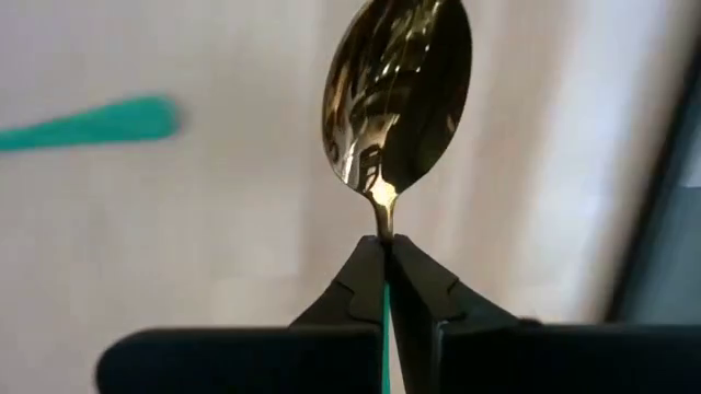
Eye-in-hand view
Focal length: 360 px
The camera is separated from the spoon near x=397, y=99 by 9.4 centimeters.
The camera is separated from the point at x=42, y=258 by 15.4 centimeters.
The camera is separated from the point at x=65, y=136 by 14.4 centimeters.
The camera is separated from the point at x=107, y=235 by 15.9 centimeters.
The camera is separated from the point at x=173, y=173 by 16.1 centimeters.
